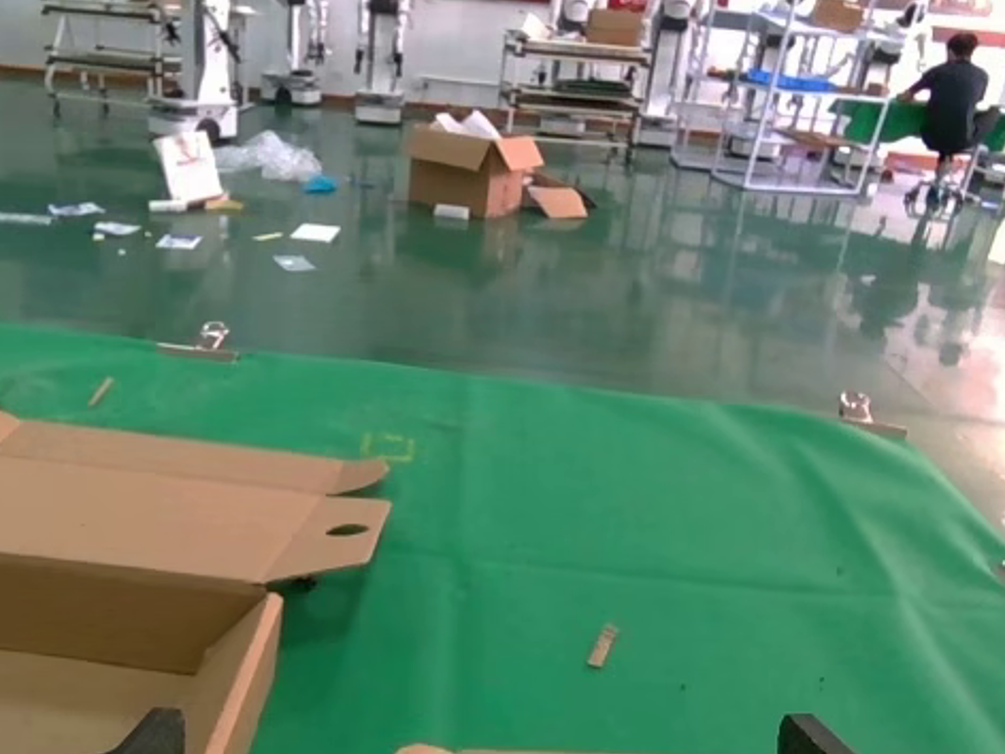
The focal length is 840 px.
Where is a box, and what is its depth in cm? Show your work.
Location: (473, 173)
Edges: (411, 166), (523, 179)
Apparent span = sqrt((523 - 411)^2 + (179 - 166)^2) = 113 px
True span ≈ 56.8 cm
Distance from the camera = focal length * true span / apparent span = 840 * 56.8 / 113 = 422.2 cm
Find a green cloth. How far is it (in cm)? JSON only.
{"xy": [780, 561], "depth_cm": 52.6}
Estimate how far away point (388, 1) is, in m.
5.984
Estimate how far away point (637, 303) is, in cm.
350.1
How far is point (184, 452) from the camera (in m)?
0.588
